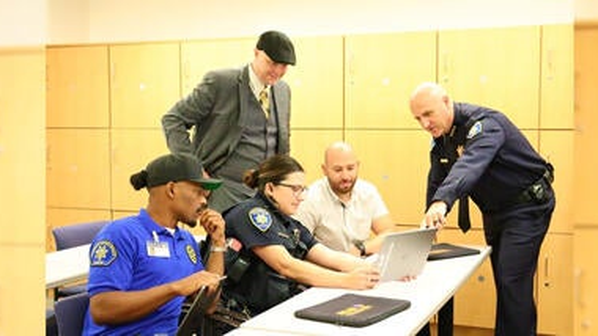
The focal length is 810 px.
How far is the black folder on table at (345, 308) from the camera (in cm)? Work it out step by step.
Edge pixels: (294, 315), (411, 303)
True size ≈ 27.9 cm
Size in pixels = √((411 − 294)² + (315 − 303)²) = 118 px
Distance from the camera = focal length × true size / size in pixels = 810 × 27.9 / 118 = 191.5 cm
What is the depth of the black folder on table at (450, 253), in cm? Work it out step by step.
Edge pixels: (427, 256), (480, 250)
True size ≈ 19.9 cm
Size in pixels = √((480 − 427)² + (256 − 250)²) = 53 px
Distance from the camera = focal length × true size / size in pixels = 810 × 19.9 / 53 = 304.1 cm
